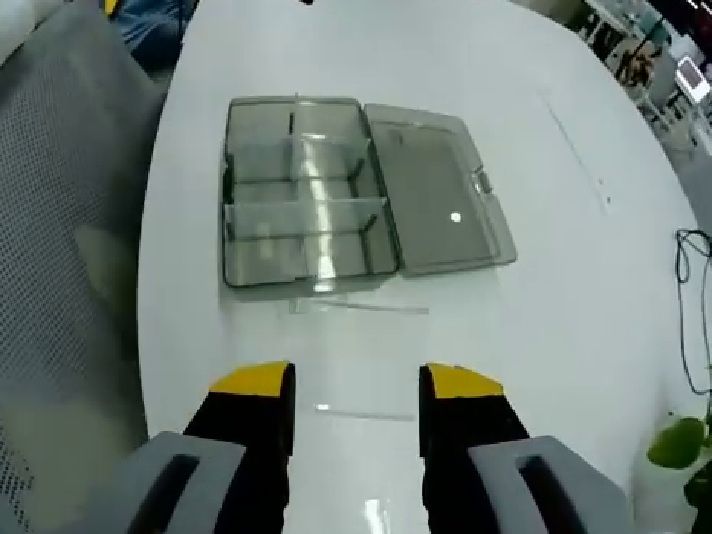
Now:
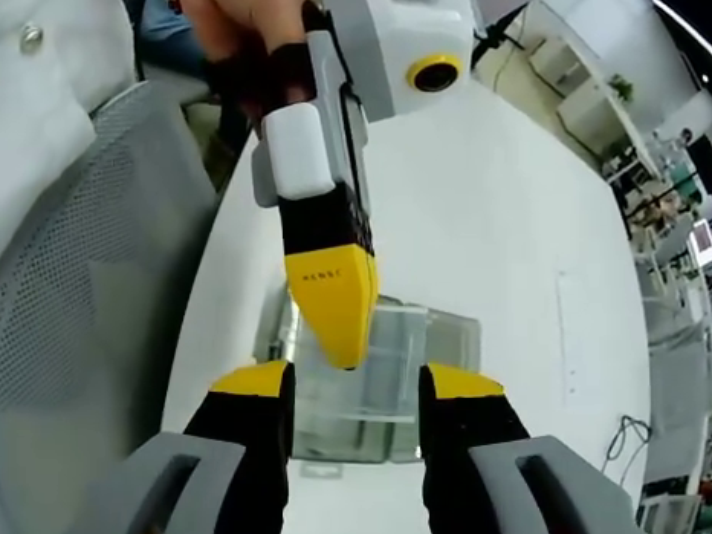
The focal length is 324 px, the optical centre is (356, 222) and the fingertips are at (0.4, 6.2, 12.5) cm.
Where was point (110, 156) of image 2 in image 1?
[53, 58]
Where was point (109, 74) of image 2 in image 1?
out of view
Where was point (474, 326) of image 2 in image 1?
[459, 126]
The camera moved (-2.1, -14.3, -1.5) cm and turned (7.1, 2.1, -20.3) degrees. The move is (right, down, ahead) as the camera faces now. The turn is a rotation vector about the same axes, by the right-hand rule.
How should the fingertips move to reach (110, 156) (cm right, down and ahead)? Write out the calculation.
Match in image 1: (53, 58)
Lens distortion: too large to triangulate
Depth ≈ 16.8 cm
Right of the camera ≈ -16.5 cm
Down from the camera ≈ -4.4 cm
Offset = (right, down, depth) − fingertips = (-16.5, -4.4, 16.8) − (0.4, 6.2, 12.5) = (-16.9, -10.6, 4.3) cm
If I closed now, would that point be between the fingertips? no
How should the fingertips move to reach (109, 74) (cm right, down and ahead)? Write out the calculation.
Match in image 1: out of view, so can't triangulate
Depth ≈ 14.7 cm
Right of the camera ≈ -16.0 cm
Down from the camera ≈ -9.5 cm
Offset = (right, down, depth) − fingertips = (-16.0, -9.5, 14.7) − (0.4, 6.2, 12.5) = (-16.4, -15.7, 2.2) cm
If I closed now, would that point be between the fingertips? no
